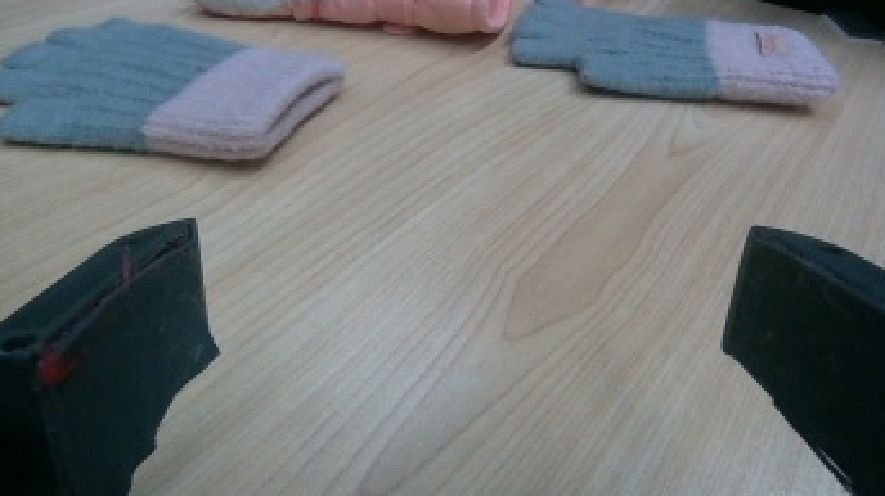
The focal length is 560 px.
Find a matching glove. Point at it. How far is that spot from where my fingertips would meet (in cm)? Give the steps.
Where the fingertips would meet: at (461, 263), depth ≈ 11.4 cm
Matching glove: at (662, 57), depth ≈ 28.2 cm
Forward = object depth - fingertip depth = 28.2 - 11.4 = 16.8 cm
Right of the fingertips ≈ 11.6 cm
Down from the fingertips ≈ -9.3 cm
Straight-line distance = √(forward² + right² + down²) = √(16.8² + 11.6² + (-9.3)²) = 22.4 cm
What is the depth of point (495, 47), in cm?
31.3
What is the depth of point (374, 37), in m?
0.319
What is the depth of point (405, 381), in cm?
14.7
